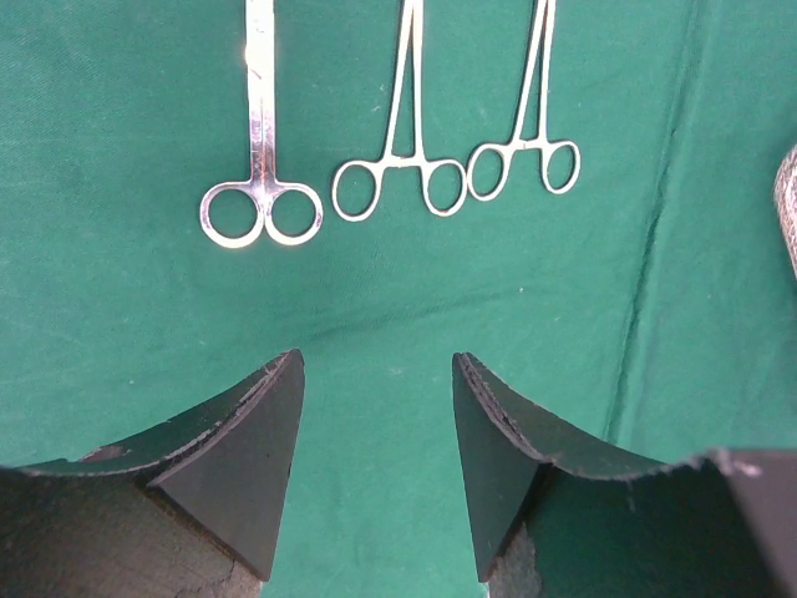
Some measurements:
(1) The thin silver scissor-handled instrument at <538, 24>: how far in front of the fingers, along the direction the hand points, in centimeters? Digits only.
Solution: 16.8
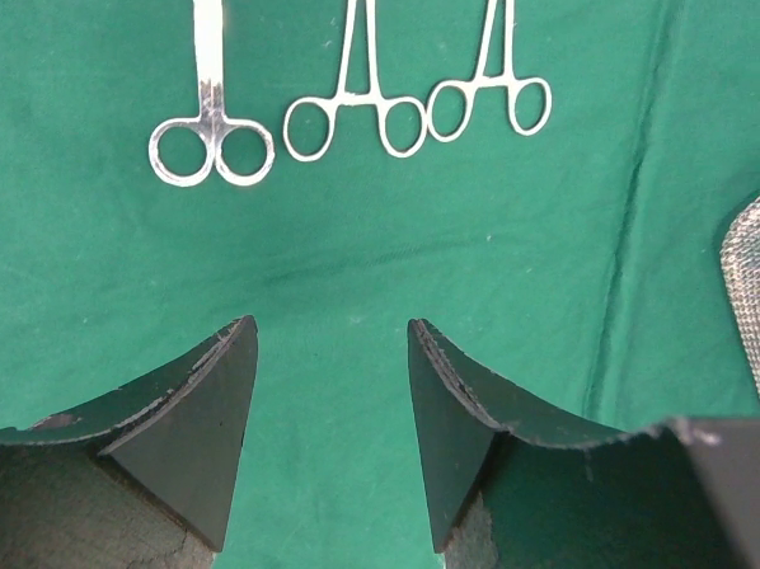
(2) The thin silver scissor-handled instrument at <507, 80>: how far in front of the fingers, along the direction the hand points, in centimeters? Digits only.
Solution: 14.8
